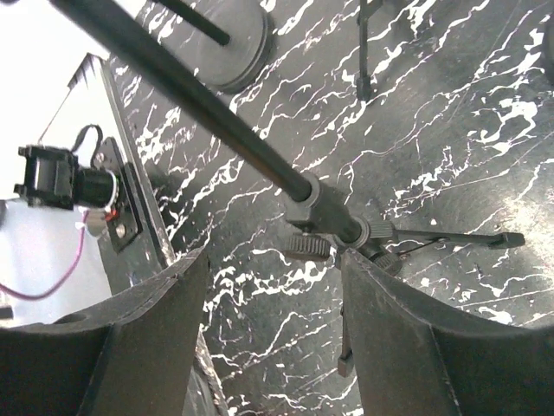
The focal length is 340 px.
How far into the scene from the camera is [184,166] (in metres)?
0.460

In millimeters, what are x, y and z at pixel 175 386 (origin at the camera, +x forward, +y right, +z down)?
(103, -31, 54)

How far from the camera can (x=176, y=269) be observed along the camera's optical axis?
117 millimetres

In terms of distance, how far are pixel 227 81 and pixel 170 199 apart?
17.8cm

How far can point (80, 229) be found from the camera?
0.601 m

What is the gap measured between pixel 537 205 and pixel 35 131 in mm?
903

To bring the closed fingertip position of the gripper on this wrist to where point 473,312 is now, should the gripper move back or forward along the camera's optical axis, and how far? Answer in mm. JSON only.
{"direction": "forward", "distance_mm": 101}

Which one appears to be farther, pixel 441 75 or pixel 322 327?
pixel 322 327

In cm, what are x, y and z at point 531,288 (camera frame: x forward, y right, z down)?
(23.3, 17.6, 5.3)

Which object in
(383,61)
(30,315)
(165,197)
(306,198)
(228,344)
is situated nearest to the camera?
(306,198)

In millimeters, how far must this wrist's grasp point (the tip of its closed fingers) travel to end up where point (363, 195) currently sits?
184

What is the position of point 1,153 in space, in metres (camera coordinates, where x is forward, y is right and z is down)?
(0.408, -0.336, -0.070)

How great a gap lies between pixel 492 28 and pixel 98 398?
13.33 inches

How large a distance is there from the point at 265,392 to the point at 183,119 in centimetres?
36.0

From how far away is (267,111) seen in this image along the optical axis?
38.8cm

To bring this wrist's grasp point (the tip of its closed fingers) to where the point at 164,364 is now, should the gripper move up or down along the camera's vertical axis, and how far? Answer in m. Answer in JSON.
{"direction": "down", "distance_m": 0.023}

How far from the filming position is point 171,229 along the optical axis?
1.514ft

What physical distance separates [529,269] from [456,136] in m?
0.112

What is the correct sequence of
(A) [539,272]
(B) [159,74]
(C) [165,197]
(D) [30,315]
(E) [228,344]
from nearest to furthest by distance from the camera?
1. (B) [159,74]
2. (A) [539,272]
3. (E) [228,344]
4. (C) [165,197]
5. (D) [30,315]

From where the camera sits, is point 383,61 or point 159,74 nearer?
point 159,74

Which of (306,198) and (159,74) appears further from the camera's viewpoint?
(306,198)

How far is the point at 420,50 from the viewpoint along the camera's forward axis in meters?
0.296

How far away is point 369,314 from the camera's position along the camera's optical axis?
10.4 centimetres

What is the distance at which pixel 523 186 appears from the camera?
0.242 meters

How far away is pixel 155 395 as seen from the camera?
0.086 metres

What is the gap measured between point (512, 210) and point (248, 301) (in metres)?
0.259

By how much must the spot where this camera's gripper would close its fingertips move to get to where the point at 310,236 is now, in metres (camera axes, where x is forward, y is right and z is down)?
(0.002, 0.016, -0.009)
